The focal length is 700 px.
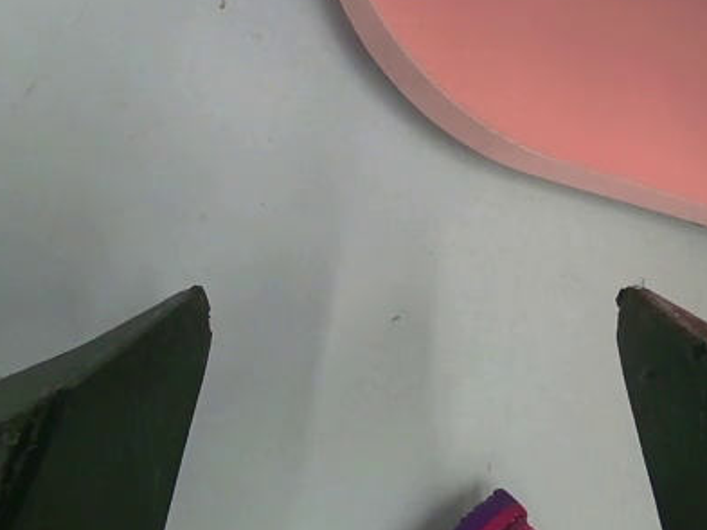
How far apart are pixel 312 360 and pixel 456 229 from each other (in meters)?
0.07

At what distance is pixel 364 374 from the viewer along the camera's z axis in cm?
21.2

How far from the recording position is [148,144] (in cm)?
20.3

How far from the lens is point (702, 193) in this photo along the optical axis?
0.25 meters

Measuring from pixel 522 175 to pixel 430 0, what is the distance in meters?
0.07

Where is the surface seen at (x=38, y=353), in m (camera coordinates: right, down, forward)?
(-0.077, 0.021, 0.182)

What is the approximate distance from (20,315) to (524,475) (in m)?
0.15

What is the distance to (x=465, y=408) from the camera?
22.2 centimetres

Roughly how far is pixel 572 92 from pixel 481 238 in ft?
0.20

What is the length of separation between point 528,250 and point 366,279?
2.51 inches

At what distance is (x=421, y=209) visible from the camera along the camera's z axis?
0.761ft

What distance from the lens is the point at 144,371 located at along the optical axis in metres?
0.12

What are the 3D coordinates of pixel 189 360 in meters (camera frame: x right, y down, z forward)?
(-0.032, 0.018, 0.142)

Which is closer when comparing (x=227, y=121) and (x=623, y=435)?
(x=227, y=121)

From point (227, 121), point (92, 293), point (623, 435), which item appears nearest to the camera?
point (92, 293)

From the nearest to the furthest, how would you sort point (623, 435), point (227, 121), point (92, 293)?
point (92, 293), point (227, 121), point (623, 435)

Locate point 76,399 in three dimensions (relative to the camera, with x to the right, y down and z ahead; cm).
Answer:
(-3.6, 1.8, 9.7)

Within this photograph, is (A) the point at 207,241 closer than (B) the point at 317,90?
Yes

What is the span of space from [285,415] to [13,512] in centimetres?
12.0

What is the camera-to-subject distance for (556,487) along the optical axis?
228 millimetres

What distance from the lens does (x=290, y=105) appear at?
222 millimetres

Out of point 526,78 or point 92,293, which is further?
point 526,78

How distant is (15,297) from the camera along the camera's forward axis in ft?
0.60
